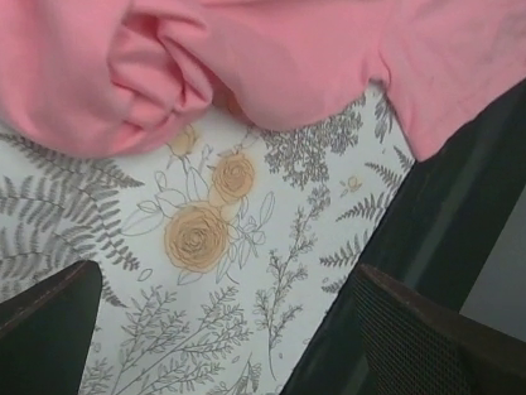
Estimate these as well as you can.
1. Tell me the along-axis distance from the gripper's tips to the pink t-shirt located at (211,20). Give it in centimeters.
The pink t-shirt located at (211,20) is 11.4 cm ahead.
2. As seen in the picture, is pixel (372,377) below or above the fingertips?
Pixel (372,377) appears below the fingertips in the picture.
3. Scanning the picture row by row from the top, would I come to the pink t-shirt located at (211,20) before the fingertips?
Yes.
